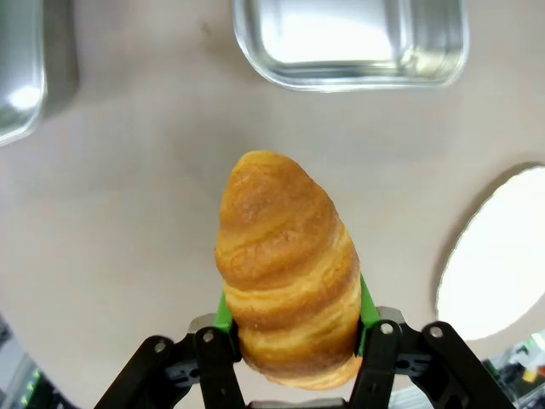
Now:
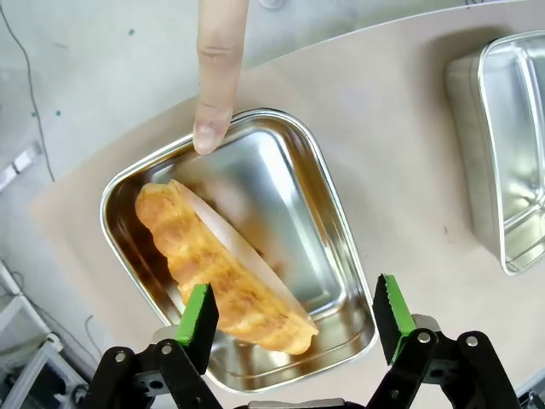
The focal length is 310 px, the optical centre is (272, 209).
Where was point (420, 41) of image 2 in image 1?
out of view
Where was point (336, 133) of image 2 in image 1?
out of view
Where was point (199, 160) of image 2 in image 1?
out of view
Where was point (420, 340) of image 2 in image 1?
on the gripper
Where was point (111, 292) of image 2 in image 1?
out of view
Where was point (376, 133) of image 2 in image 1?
out of view
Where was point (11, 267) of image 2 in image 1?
out of view
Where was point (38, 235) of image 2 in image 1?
out of view
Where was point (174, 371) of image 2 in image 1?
on the gripper
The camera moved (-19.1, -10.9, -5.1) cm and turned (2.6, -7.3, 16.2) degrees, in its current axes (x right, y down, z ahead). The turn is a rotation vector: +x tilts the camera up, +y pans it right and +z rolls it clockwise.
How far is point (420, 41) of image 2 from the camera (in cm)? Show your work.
Same point in image 1: out of view, so can't triangulate
Estimated depth ≈ 18.5 cm
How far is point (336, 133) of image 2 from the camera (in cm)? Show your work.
Same point in image 1: out of view, so can't triangulate
Estimated depth ≈ 20.6 cm
